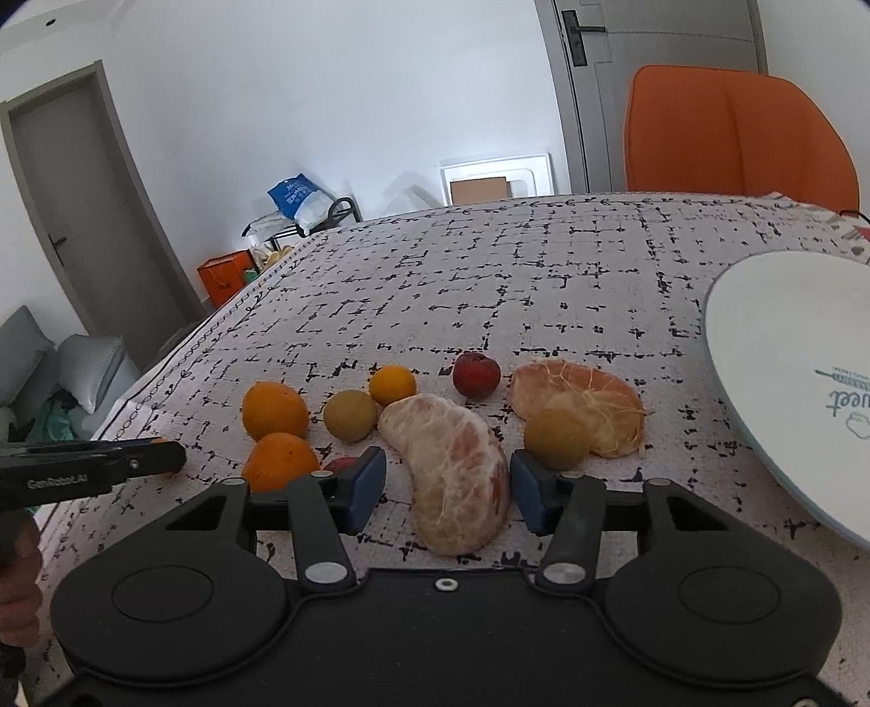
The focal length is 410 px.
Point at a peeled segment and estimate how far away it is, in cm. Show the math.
Pixel: (451, 452)
Endpoints: (412, 484), (502, 451)
Size in pixels = √((502 − 412)² + (484 − 451)²) = 96 px
Actual size ≈ 4.1 cm
Distance = focal length × actual size ÷ size in pixels = 410 × 4.1 ÷ 96 = 17.5 cm
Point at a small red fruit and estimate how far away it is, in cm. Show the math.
Pixel: (476, 371)
Endpoints: (454, 364), (496, 388)
Size in pixels = √((496 − 454)² + (388 − 364)²) = 48 px
Actual size ≈ 2.5 cm
Distance = focal length × actual size ÷ size in pixels = 410 × 2.5 ÷ 48 = 21.4 cm
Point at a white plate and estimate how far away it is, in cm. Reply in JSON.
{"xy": [787, 320], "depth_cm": 17.0}
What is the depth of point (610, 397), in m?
0.166
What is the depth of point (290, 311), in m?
0.355
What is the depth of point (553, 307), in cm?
25.1
